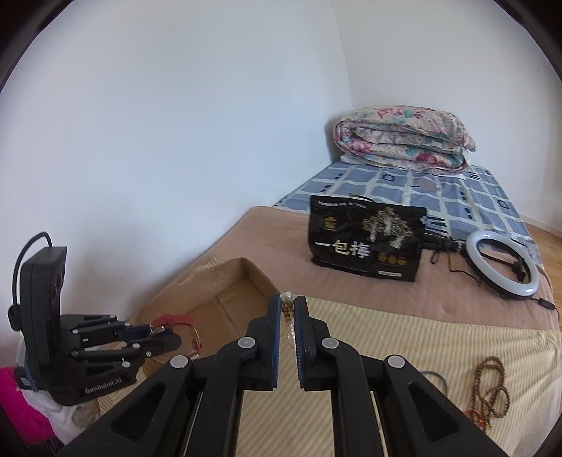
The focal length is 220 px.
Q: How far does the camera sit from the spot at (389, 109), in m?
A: It's roughly 0.808 metres from the lens.
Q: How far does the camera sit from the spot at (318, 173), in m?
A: Looks like 1.011 metres.
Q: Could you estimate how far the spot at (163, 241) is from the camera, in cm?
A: Estimated at 48.4 centimetres.
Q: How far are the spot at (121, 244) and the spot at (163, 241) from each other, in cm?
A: The distance is about 11.5 centimetres.
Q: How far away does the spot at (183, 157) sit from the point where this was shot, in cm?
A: Somewhere near 46.9 centimetres.
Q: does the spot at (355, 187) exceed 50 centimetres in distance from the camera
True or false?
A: True.
